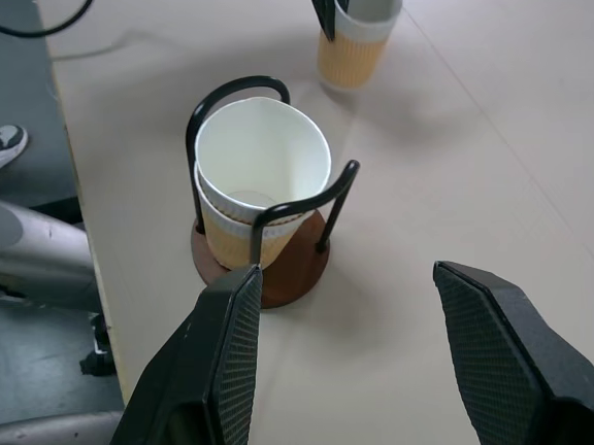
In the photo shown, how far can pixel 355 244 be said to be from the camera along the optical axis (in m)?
0.332

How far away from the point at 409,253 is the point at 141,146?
0.244 m

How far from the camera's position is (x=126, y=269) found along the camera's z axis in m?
0.294

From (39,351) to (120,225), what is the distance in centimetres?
86.1

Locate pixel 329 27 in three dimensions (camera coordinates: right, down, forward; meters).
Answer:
(0.028, -0.166, 0.345)

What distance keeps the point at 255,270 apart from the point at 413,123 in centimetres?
35.7

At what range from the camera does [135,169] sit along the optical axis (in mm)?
337

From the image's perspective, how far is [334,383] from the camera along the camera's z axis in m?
0.278

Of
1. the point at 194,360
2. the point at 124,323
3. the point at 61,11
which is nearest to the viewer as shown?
the point at 194,360

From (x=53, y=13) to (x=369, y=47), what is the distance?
1.018ft

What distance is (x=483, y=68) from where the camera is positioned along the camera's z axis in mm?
477

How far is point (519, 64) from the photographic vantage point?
49.2cm

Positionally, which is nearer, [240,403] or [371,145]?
[240,403]

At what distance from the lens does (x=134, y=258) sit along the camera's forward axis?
0.299 meters

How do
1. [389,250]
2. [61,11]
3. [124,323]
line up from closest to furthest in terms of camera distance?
[124,323] → [389,250] → [61,11]

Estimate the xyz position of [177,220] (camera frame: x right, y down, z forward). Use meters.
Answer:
(-0.093, -0.001, 0.319)

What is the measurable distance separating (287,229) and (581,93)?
0.461 m

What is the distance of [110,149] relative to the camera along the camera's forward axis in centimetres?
34.2

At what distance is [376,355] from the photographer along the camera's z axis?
292 mm

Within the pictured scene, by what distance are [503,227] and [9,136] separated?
3.717ft

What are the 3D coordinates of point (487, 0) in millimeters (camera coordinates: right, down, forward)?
(261, -305, 552)

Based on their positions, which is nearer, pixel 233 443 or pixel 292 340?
pixel 233 443
